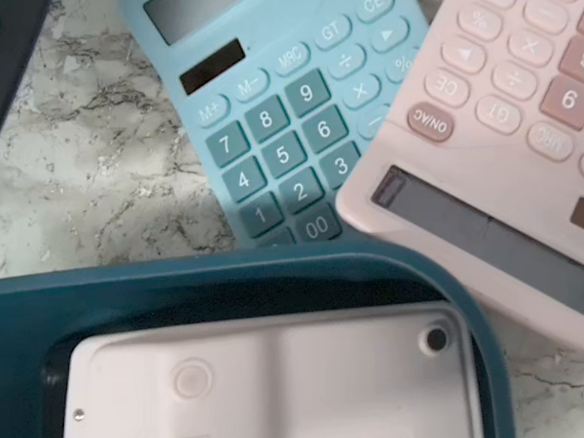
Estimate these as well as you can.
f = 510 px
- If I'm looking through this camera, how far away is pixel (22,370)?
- 0.28 m
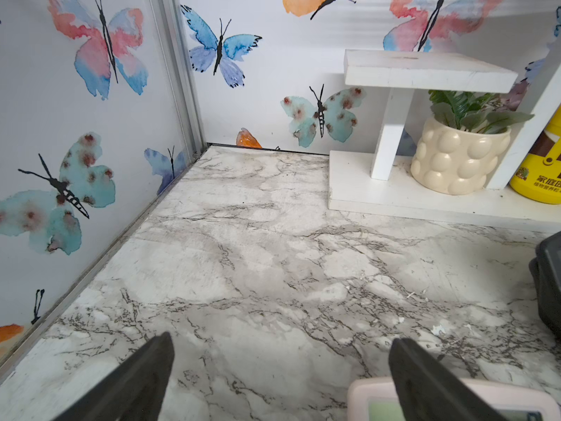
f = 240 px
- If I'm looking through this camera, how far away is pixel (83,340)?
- 0.20 m
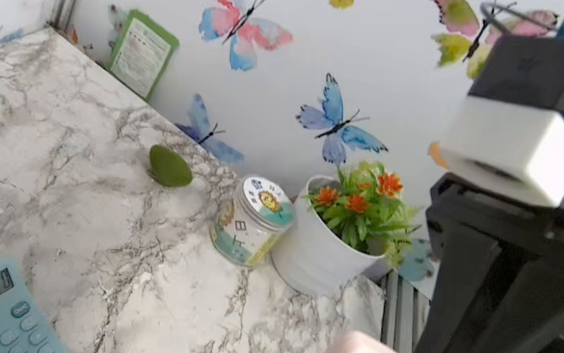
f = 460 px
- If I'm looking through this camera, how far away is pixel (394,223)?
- 0.64 m
